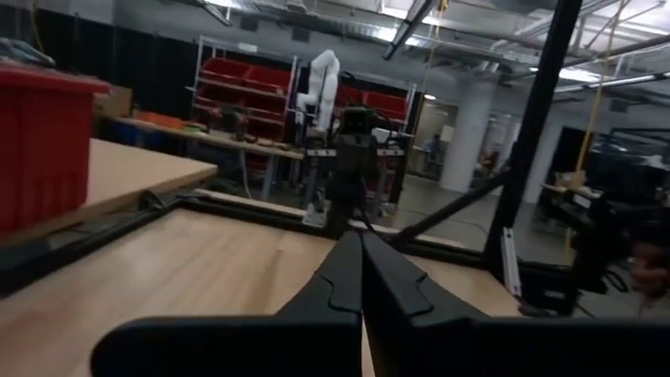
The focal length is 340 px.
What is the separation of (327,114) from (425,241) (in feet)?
8.44

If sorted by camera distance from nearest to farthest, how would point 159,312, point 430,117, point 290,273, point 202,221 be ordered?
1. point 159,312
2. point 290,273
3. point 202,221
4. point 430,117

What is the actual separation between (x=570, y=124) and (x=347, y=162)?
218.24 inches

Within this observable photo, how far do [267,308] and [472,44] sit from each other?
213.79 inches

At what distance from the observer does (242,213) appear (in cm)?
79.4

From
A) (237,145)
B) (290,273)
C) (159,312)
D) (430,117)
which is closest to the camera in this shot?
(159,312)

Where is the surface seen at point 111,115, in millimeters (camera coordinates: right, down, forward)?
(-2308, -778, 3425)

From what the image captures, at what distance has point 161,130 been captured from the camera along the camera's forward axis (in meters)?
3.35

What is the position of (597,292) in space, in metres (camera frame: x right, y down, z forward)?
(0.617, 0.239, 0.797)

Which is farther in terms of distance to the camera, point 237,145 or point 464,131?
point 464,131

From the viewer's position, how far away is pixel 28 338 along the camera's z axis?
0.33m

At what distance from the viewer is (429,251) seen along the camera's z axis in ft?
2.59

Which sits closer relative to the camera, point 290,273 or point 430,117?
point 290,273

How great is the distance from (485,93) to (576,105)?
1275mm

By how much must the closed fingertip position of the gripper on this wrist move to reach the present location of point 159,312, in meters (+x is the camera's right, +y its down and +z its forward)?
(-0.225, 0.126, 0.296)

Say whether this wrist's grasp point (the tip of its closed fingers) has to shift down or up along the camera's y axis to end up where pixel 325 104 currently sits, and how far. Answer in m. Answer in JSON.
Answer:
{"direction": "up", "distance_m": 0.857}

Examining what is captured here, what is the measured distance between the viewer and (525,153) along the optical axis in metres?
0.74

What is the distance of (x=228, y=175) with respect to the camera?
3638mm

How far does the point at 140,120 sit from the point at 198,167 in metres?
2.89

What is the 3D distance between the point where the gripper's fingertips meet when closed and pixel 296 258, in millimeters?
551

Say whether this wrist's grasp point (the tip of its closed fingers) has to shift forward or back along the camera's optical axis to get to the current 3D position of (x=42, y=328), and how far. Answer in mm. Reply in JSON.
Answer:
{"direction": "forward", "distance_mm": 233}

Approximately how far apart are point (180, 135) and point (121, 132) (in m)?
0.68

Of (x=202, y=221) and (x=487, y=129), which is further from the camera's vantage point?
(x=487, y=129)

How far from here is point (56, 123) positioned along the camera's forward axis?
0.45m

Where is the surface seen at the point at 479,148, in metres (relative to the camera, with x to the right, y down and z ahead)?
(2.151, -0.663, 5.110)

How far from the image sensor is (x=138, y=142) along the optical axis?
3.50 m

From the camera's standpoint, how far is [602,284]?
79.5 centimetres
